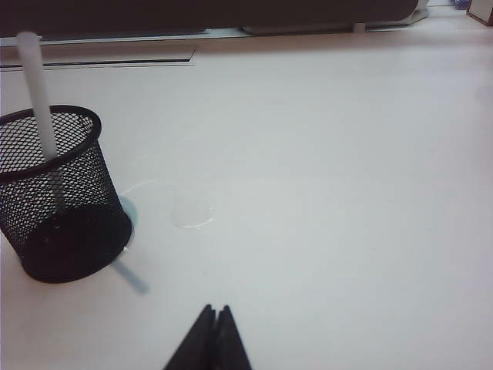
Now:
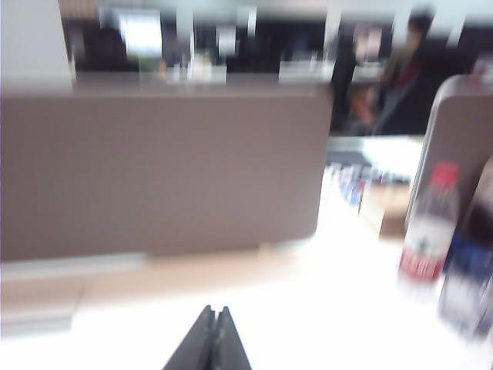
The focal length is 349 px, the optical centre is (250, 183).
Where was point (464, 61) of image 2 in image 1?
out of view
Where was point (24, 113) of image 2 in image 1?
out of view
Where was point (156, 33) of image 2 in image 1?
out of view
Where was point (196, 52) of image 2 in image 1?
out of view
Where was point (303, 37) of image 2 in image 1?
out of view
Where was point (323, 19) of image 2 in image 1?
out of view
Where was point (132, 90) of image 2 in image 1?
out of view
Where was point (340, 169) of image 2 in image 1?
out of view
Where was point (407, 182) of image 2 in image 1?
out of view
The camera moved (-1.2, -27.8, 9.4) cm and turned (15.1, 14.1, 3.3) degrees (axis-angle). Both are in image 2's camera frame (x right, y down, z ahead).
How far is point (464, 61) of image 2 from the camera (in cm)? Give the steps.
Match in image 1: out of view, so can't triangulate
Depth ≈ 232.1 cm
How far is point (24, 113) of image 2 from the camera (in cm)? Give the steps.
Match in image 1: out of view, so can't triangulate
Depth ≈ 50.3 cm
